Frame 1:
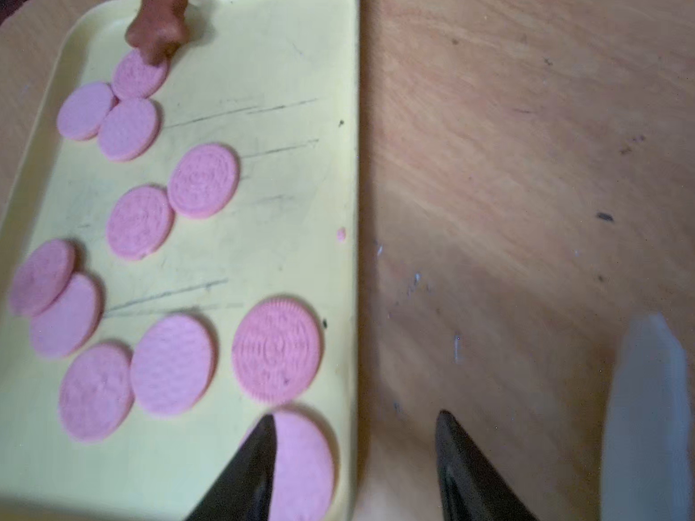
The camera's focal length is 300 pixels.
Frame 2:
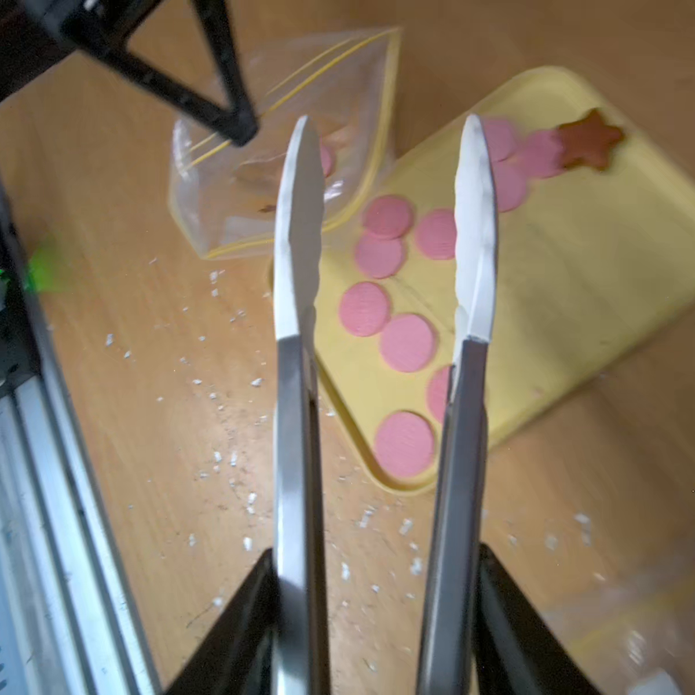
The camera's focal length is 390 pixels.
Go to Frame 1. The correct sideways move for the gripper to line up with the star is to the left.
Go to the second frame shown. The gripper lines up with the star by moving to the right.
